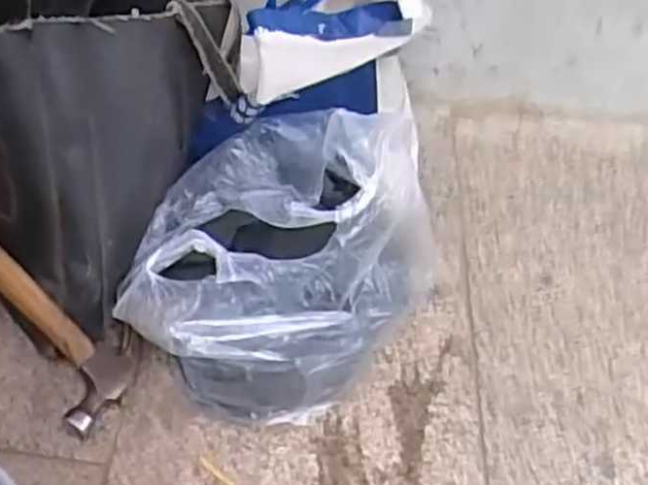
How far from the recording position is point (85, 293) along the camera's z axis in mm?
640

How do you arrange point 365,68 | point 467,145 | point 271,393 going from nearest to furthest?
point 271,393 < point 365,68 < point 467,145

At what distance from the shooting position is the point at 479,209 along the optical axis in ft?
2.74

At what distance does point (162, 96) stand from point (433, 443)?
373 mm

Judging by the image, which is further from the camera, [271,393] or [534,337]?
[534,337]

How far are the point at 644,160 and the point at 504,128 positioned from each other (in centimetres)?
15.5

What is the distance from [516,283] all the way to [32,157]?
0.47 metres

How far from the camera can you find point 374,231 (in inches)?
22.74

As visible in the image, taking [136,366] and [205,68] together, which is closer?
[136,366]

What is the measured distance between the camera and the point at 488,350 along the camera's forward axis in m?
0.71

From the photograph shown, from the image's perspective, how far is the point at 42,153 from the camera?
569mm

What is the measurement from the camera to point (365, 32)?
65.2cm

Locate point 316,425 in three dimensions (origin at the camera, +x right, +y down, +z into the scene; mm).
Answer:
(-7, 153, 638)

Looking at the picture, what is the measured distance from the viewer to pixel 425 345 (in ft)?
2.31

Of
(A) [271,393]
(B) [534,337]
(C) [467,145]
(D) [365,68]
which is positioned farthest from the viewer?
(C) [467,145]

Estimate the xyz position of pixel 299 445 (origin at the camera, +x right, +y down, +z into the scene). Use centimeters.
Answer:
(-2.1, 16.7, 62.4)

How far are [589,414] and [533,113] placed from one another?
16.46 inches

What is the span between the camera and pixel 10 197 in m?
0.60

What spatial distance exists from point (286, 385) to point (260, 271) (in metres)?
0.09

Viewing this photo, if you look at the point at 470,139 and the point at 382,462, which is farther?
the point at 470,139

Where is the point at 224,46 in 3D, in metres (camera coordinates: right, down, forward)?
(-0.102, -0.202, 0.768)

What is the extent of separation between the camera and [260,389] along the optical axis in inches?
23.38

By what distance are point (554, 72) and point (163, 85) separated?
49.0 centimetres
